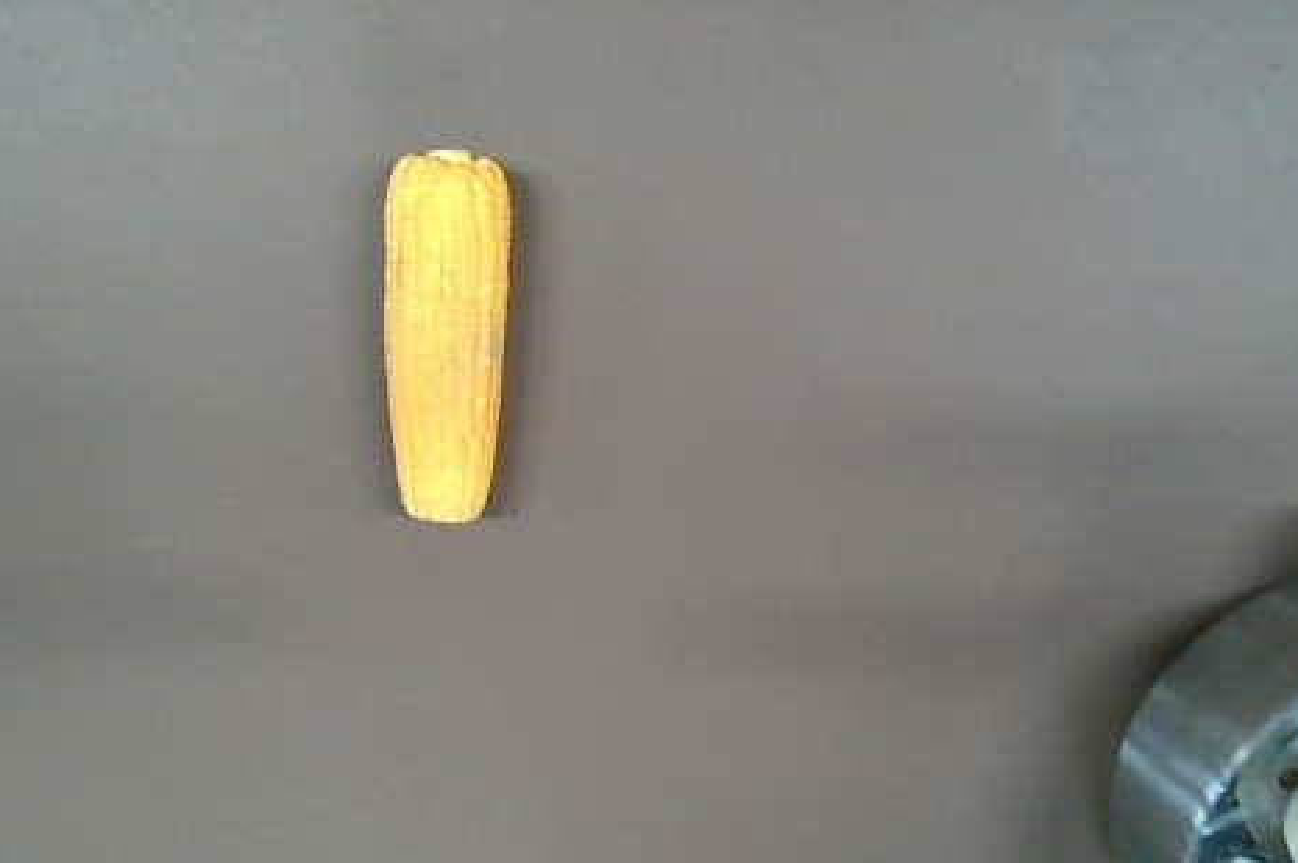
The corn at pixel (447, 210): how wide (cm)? 4.8
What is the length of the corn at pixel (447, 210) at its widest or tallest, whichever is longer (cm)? 15.3
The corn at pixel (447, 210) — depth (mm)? 424
